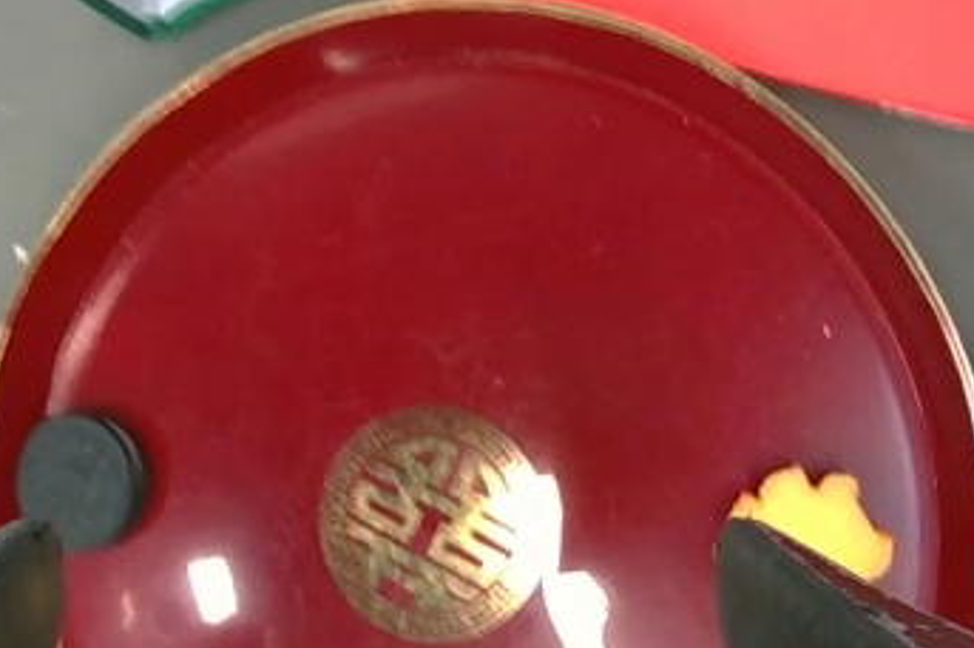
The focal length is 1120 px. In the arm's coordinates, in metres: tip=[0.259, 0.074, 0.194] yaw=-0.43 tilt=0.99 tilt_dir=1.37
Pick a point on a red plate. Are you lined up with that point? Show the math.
Red plate: at (455, 297)
Going straight down, the gripper lands at: (599, 512)
Gap right in the image ≈ -0.042 m
Gap up in the image ≈ 0.063 m
Image right, in the arm's axes = (cos(yaw), sin(yaw)) = (cos(-0.43), sin(-0.43)) = (0.909, -0.417)
Image up, in the arm's axes = (-sin(yaw), cos(yaw)) = (0.417, 0.909)
Move = gap right × image right + gap up × image up = -0.042 × (0.909, -0.417) + 0.063 × (0.417, 0.909) = (-0.012, 0.075) m
Goal = tip + move = (0.259, 0.074) + (-0.012, 0.075) = (0.247, 0.149) m
Distance to move = √((-0.012)² + 0.075²) = 0.076 m
Lined up (within 0.02 m)? 0.076 ≥ 0.02, so no
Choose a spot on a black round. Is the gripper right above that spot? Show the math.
Black round: at (83, 481)
Going straight down, the gripper lands at: (599, 512)
Gap right in the image ≈ -0.162 m
Gap up in the image ≈ 0.007 m
Image right, in the arm's axes = (cos(yaw), sin(yaw)) = (cos(-0.43), sin(-0.43)) = (0.909, -0.417)
Image up, in the arm's axes = (-sin(yaw), cos(yaw)) = (0.417, 0.909)
Move = gap right × image right + gap up × image up = -0.162 × (0.909, -0.417) + 0.007 × (0.417, 0.909) = (-0.144, 0.074) m
Goal = tip + move = (0.259, 0.074) + (-0.144, 0.074) = (0.115, 0.148) m
Distance to move = √((-0.144)² + 0.074²) = 0.162 m
Lined up (within 0.02 m)? 0.162 ≥ 0.02, so no
